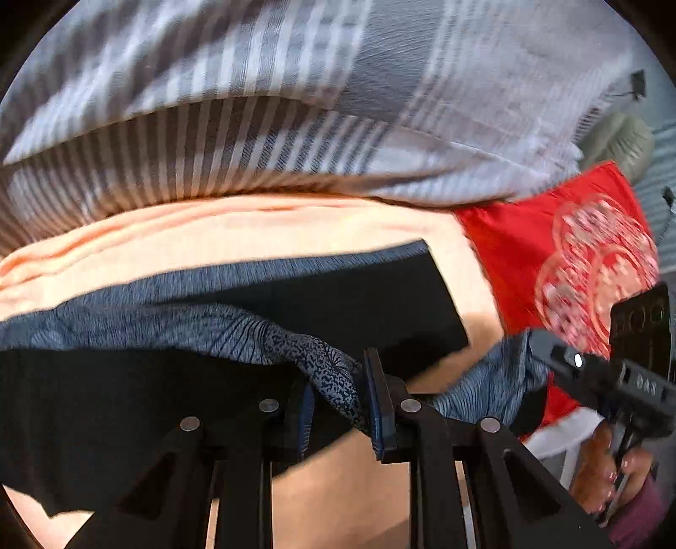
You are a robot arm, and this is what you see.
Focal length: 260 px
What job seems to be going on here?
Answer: Someone seems to be folding or arranging a dark piece of fabric using hand-held grippers.
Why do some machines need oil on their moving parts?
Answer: Oil reduces friction, so the parts move smoothly and wear out more slowly.
Which of pixel <468, 203> or pixel <187, 391> is the shorter distance from the camera?
Answer: pixel <187, 391>
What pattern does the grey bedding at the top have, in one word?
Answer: Stripes
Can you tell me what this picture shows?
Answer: Black gripper jaws are over a dark, partly folded piece of fabric on a peach-coloured sheet, with grey striped bedding, a red patterned cushion and a hand holding another black device nearby.
